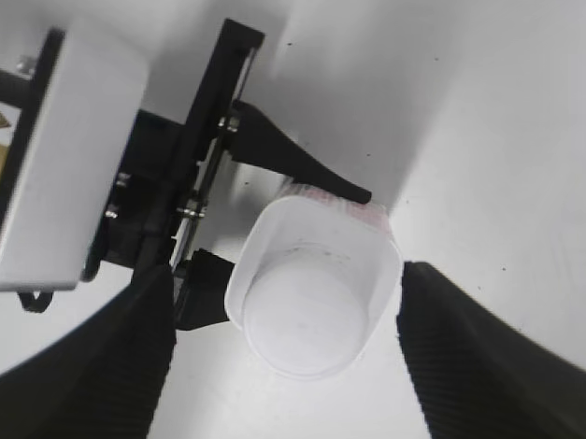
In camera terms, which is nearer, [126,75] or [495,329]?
[495,329]

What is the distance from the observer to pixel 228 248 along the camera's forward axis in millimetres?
276

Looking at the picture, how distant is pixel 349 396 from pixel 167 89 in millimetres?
214

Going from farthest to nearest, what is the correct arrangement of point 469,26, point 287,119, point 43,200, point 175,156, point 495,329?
point 287,119 > point 469,26 > point 175,156 > point 43,200 > point 495,329

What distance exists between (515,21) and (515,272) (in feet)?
0.421

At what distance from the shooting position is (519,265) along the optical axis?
0.821 feet

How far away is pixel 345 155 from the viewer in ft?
0.816

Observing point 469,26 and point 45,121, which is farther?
point 469,26

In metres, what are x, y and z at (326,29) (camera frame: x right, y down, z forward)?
(0.017, -0.097, 0.232)

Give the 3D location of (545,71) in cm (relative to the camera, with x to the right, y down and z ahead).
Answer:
(12.2, -7.2, 22.0)

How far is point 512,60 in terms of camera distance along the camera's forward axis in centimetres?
22.1

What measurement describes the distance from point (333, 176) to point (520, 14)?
0.118 meters

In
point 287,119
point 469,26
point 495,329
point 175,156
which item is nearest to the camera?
point 495,329

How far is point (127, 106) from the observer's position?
0.391 ft

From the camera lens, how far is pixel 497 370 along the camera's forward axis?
0.243 feet

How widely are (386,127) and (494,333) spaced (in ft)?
0.561

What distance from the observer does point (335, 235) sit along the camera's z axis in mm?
161

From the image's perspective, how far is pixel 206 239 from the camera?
0.277 meters

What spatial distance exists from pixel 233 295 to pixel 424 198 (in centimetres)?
12.6

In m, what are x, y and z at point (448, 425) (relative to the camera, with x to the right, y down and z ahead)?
(0.031, 0.041, 0.094)

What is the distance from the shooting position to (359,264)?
0.158 m

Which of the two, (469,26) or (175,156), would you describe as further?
(469,26)

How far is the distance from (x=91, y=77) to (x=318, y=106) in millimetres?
148
